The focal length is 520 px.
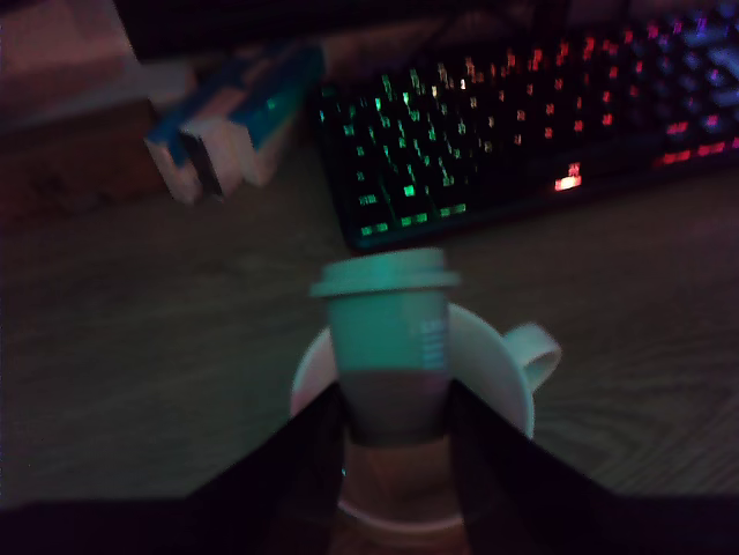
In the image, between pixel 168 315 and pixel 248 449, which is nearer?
pixel 248 449

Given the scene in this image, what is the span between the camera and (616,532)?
54 millimetres

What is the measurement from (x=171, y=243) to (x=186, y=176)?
45 millimetres

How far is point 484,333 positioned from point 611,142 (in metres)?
0.19

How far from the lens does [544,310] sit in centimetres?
28.7

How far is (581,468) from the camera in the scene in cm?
23.6

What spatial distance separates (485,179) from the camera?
30.7 cm

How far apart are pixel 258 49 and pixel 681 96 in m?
0.28

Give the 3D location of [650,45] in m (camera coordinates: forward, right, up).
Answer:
(0.355, 0.188, 0.160)

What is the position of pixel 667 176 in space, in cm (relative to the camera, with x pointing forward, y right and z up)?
(31.9, 18.0, 6.4)

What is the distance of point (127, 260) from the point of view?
0.33m

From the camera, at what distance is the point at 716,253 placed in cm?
30.2

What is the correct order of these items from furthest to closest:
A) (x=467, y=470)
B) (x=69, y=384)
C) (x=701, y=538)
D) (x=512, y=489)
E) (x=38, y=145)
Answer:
(x=38, y=145) → (x=69, y=384) → (x=467, y=470) → (x=512, y=489) → (x=701, y=538)

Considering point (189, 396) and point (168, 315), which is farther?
point (168, 315)

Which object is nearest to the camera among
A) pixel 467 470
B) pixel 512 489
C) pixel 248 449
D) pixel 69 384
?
pixel 512 489

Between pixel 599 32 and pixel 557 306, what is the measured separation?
0.21 metres

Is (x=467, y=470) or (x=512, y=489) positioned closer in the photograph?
(x=512, y=489)

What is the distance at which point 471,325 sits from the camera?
196mm

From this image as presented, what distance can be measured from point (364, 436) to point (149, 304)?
233 mm

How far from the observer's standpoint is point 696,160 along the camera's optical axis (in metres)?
0.32

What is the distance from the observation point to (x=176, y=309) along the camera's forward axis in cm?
30.4

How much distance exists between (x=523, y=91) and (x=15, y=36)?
1.134 feet

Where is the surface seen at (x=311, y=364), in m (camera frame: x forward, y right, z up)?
(0.190, -0.022, -0.030)
